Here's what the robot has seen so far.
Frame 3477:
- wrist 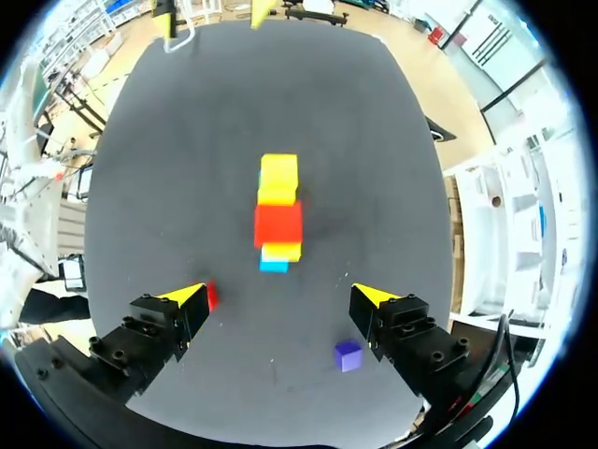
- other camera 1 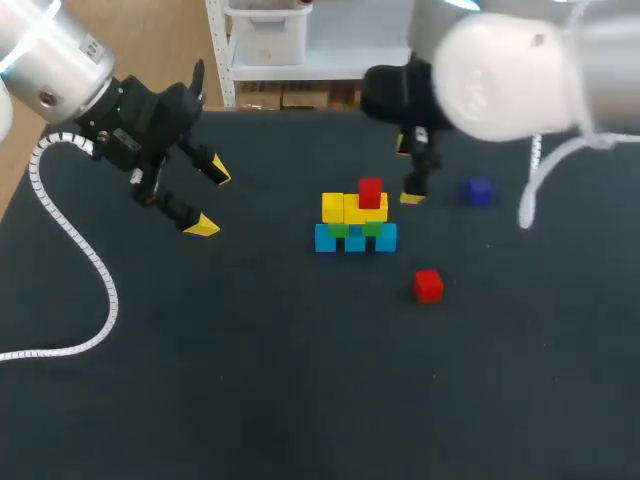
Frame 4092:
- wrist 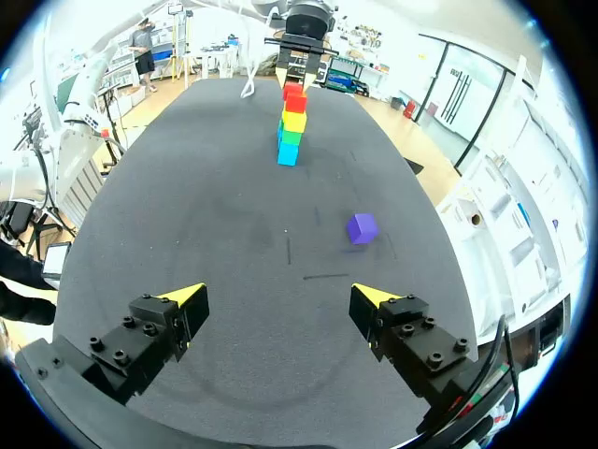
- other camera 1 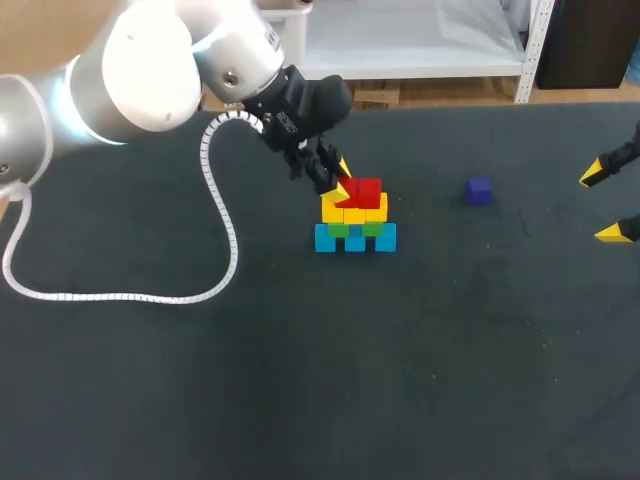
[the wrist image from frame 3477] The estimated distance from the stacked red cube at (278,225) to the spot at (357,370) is 26.3 cm.
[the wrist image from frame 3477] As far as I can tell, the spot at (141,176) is 23.8 cm from the camera.
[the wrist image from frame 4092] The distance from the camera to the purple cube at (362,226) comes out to 24.2 cm.
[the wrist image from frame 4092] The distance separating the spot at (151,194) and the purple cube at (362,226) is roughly 30.7 cm.
